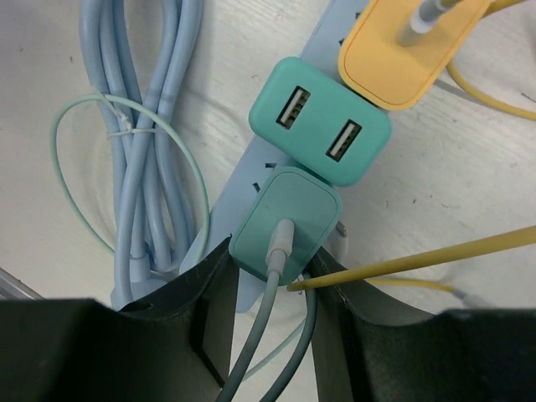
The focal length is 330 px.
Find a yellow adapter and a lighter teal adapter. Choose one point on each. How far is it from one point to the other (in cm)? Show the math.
Yellow adapter: pixel (391, 74), depth: about 9.7 cm
Lighter teal adapter: pixel (327, 127), depth: about 10.0 cm
Offset across the image: about 2.4 cm
Depth offset = 10.0 - 9.7 = 0.3 cm
Straight-line distance = sqrt(offset across the image^2 + depth offset^2) = sqrt(2.4^2 + 0.3^2) = 2.4 cm
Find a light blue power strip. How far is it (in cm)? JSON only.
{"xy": [257, 162], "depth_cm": 15.2}
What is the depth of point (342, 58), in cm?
10.0
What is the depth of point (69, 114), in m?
0.204
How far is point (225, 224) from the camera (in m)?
0.161
